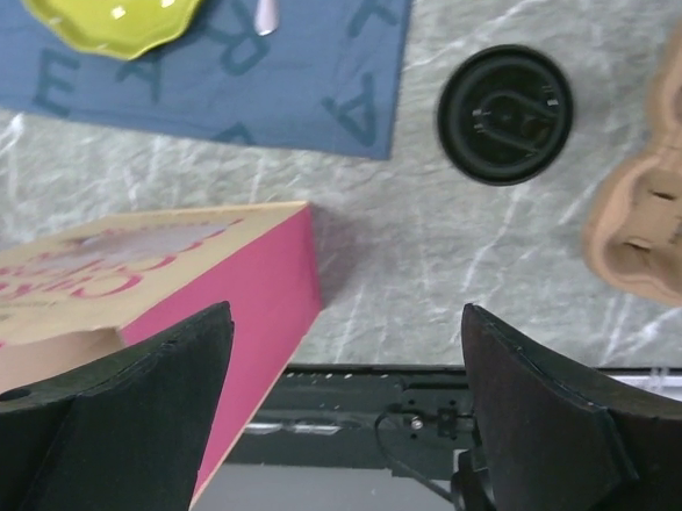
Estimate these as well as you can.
Seen from the camera, pixel (569, 101) lies at a depth of 27.6 cm.
The depth of the takeout coffee at (504, 114) is 28.4 cm.
In camera coordinates, the blue cloth at (306, 76) has a depth of 39.8 cm.
The marble table at (445, 251) and the takeout coffee at (504, 114) sit about 15.9 cm from each other.
Measured from the camera, the farther of pixel (680, 132) and pixel (490, 415) is pixel (680, 132).
Measured from the camera, the farther of the marble table at (445, 251) and the cardboard cup carrier at (667, 192) is the marble table.
